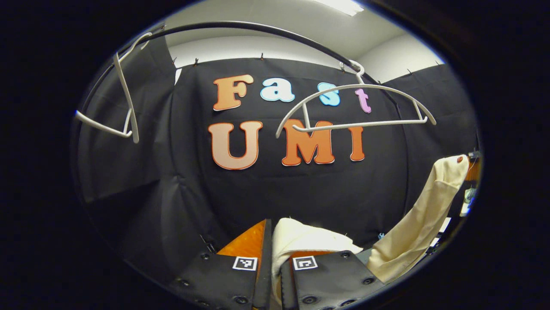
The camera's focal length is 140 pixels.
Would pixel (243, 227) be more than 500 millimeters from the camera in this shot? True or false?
true

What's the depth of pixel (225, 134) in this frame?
approx. 745 millimeters

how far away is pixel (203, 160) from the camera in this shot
approx. 749 millimeters

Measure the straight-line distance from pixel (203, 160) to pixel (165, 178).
approx. 300 millimeters

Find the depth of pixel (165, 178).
approx. 642 millimeters

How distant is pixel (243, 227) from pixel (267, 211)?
approx. 207 millimeters

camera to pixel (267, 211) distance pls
approx. 739 millimeters

